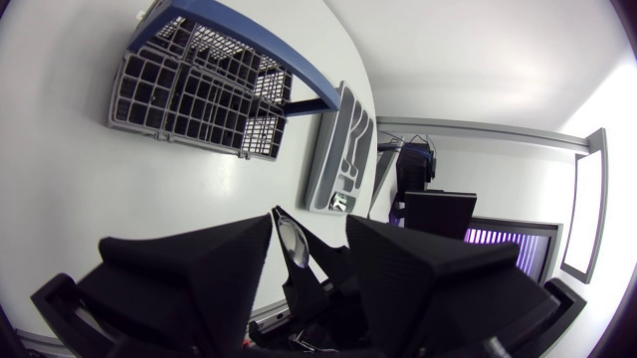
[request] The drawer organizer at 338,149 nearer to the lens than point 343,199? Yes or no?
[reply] Yes.
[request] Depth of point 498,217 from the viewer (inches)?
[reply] 61.3 in.
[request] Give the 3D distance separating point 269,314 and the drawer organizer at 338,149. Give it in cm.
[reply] 47.5 cm.
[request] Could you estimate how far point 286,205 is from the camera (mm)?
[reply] 516 mm.
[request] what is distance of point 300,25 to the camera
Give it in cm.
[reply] 49.9 cm.
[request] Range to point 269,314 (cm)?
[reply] 44.1 cm.
